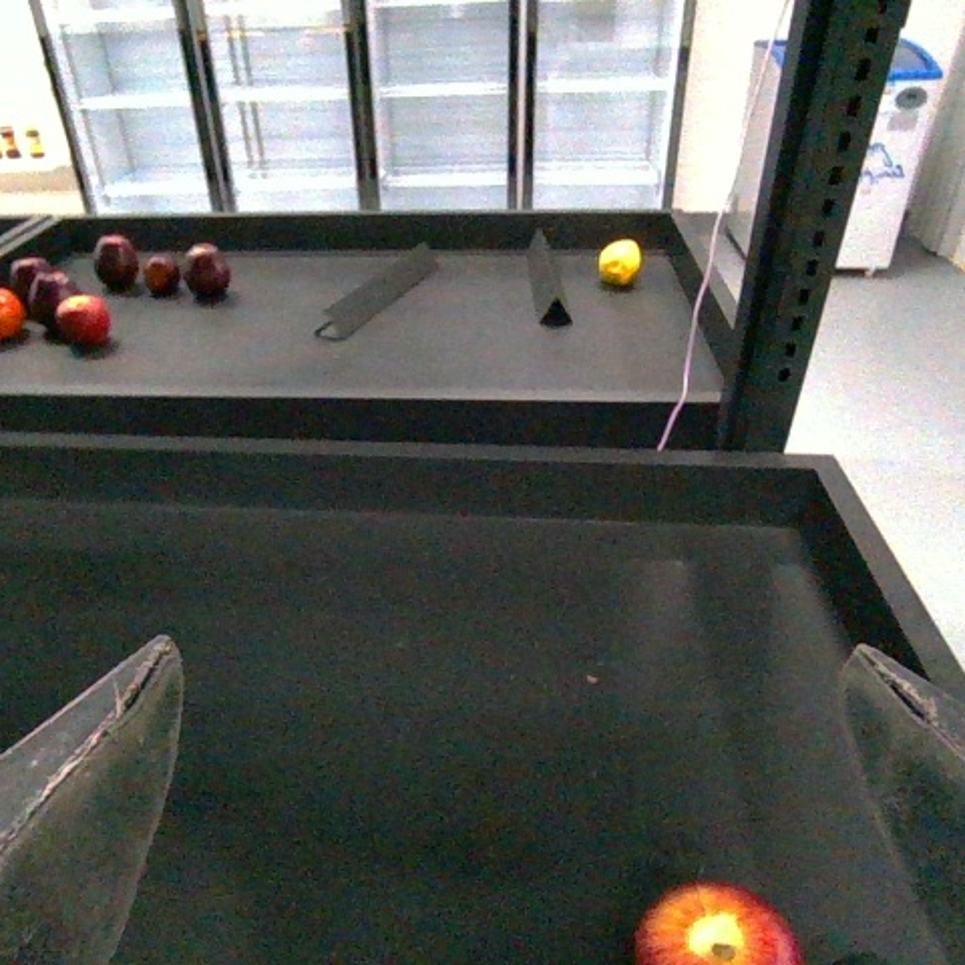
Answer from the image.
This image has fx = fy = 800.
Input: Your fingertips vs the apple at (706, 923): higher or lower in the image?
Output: The fingertips are higher in the image.
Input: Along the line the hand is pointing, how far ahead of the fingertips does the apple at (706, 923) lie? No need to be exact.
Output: 17 centimetres or so.
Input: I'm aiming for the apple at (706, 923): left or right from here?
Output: Right.
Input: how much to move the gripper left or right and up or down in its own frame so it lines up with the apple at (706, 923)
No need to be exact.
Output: It's 13 centimetres right and 33 centimetres down.
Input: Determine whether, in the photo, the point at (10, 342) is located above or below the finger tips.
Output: The point at (10, 342) appears above the finger tips in the photo.
